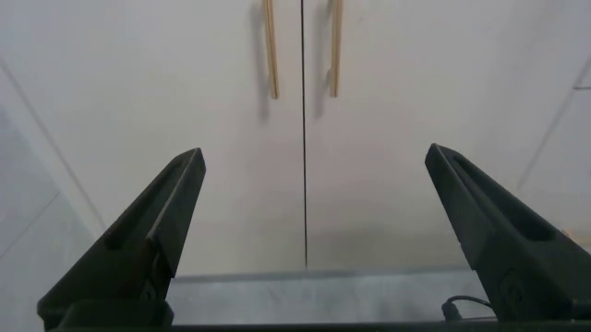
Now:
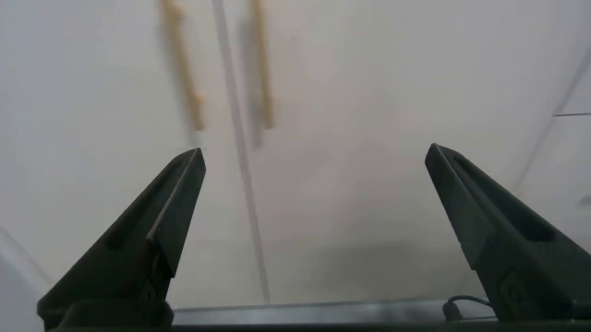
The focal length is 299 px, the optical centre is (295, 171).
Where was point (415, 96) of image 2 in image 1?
[452, 72]
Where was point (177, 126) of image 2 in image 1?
[254, 96]
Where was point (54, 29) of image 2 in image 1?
[169, 10]
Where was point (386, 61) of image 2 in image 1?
[433, 42]
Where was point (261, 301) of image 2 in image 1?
[297, 267]
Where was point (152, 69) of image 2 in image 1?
[242, 45]
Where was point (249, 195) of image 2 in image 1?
[304, 161]
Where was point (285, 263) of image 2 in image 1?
[324, 228]
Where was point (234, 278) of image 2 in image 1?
[276, 244]
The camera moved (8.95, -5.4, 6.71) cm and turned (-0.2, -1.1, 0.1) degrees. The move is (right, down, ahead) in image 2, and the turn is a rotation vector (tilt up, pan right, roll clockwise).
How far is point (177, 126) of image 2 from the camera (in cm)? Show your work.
Same point in image 1: (254, 96)
Lens distortion: small
Without the rotation = (254, 96) rotated by (0.2, 1.1, -0.1) degrees = (260, 95)
Shift in x = 260 - 177 = 83 px
Pixels from centre = 260 - 295 = -35 px
Depth = (focal length × move right - pixels from centre × move ahead) / shift = (299 × 8.95 - (-35) × 6.71) / 83 = (2676.05 - (-234.85)) / 83 = 2910.9 / 83 = 35.1 cm
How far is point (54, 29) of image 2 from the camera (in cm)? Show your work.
Same point in image 1: (169, 10)
Lens distortion: too large to triangulate
Depth by eye ≈ 28.0 cm
